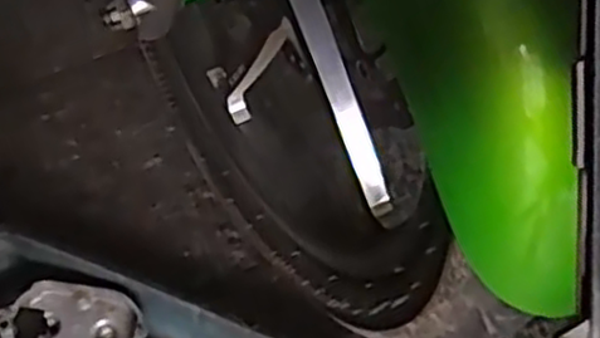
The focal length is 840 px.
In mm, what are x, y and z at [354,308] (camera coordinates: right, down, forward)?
(35, 93, 590)

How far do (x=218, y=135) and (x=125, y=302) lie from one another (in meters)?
0.173

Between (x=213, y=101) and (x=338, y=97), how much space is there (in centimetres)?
21.2

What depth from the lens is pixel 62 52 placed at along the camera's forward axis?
0.868 meters

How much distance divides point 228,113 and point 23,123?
222 mm

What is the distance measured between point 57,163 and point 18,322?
17.4cm

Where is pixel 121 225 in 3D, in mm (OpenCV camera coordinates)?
(-163, 52, 759)

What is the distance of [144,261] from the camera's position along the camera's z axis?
738 mm

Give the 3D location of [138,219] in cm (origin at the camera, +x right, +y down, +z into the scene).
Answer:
(-14.8, 4.6, 76.5)

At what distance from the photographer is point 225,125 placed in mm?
752

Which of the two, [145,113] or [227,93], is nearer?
[227,93]

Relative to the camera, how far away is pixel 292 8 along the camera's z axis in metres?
0.548

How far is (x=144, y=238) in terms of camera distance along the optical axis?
75.3 centimetres

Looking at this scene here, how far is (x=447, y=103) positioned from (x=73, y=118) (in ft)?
1.797

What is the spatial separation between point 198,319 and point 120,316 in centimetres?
6.3

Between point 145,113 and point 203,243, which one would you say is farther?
point 145,113

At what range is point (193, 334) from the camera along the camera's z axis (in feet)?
2.235

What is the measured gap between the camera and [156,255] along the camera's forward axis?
74.3 centimetres

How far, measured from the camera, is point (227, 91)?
29.36 inches

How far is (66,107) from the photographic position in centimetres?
83.5
